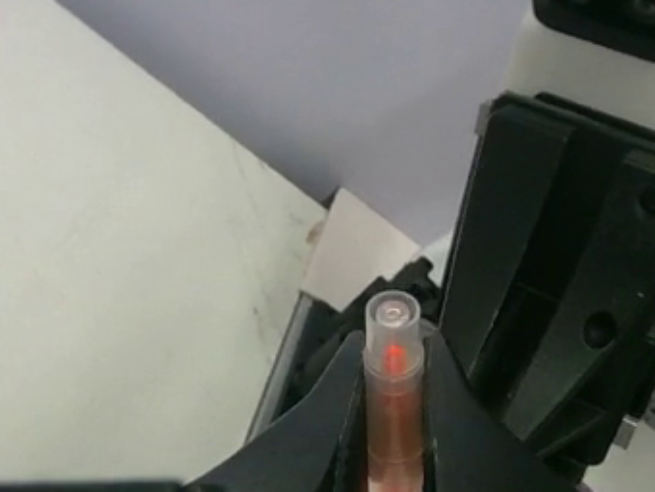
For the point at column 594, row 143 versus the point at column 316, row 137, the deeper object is the point at column 316, row 137.
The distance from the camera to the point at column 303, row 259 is 72.6cm.
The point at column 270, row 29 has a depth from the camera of 76.4cm.
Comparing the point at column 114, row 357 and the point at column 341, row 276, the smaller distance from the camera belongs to the point at column 114, row 357.
